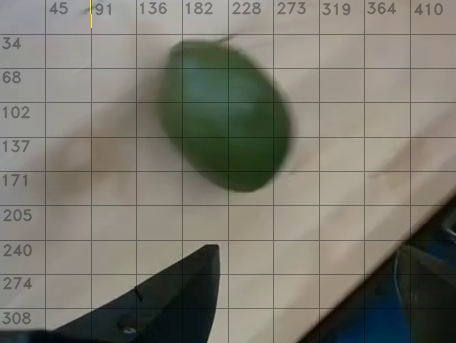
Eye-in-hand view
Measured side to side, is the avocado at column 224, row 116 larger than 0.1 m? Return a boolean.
false

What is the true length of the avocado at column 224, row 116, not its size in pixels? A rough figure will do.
Around 0.07 m, longest side.

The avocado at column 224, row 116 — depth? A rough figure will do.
0.14 m, roughly.

